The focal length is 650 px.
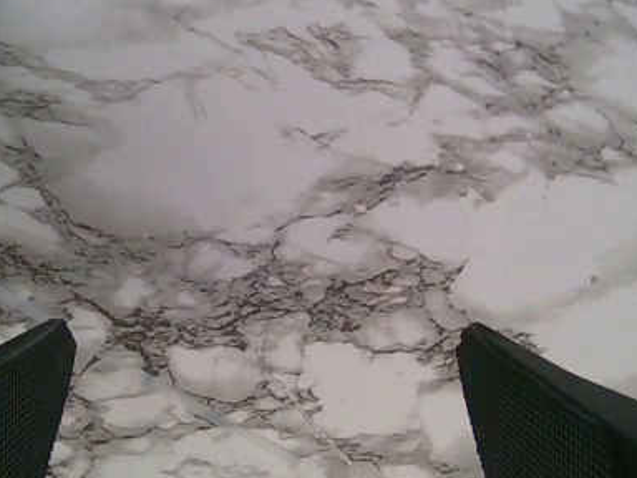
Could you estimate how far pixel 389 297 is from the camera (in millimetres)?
311

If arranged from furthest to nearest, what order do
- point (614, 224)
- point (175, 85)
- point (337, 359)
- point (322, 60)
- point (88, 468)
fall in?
point (614, 224)
point (322, 60)
point (175, 85)
point (337, 359)
point (88, 468)

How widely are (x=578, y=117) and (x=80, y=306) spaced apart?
303 millimetres

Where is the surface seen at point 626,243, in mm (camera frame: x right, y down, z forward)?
(171, 3, 374)

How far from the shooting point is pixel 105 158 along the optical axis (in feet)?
0.939

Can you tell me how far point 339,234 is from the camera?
31.4 cm

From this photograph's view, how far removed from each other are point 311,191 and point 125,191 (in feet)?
0.289

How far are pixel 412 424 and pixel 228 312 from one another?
96 mm

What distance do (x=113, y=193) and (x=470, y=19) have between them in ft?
0.789

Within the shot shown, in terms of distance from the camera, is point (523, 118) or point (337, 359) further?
point (523, 118)

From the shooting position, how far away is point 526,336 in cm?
33.0

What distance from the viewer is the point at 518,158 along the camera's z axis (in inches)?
14.56

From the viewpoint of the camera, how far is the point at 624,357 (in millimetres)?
345

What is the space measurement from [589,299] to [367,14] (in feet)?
0.645

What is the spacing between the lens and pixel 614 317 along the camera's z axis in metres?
0.353

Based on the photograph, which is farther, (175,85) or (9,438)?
(175,85)

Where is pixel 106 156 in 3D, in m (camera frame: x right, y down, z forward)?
(-0.095, -0.037, 0.287)

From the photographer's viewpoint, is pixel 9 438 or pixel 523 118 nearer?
pixel 9 438

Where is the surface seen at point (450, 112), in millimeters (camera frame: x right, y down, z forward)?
(72, -70, 365)

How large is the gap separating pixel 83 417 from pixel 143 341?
38mm

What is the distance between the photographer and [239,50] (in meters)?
0.332

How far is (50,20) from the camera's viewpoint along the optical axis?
301 mm

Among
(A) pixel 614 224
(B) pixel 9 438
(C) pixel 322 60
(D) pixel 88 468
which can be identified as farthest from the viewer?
(A) pixel 614 224
